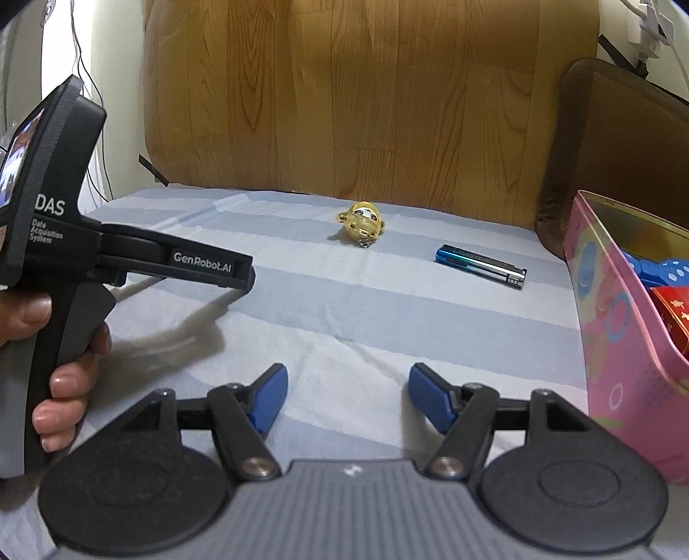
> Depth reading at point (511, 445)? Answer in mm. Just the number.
113
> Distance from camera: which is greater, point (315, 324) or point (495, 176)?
point (495, 176)
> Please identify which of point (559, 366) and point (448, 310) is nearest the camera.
point (559, 366)
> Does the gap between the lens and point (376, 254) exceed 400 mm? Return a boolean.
false
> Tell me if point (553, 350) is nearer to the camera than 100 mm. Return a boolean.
false
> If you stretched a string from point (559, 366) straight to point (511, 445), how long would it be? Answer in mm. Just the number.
83
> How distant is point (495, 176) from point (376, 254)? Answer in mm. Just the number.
237
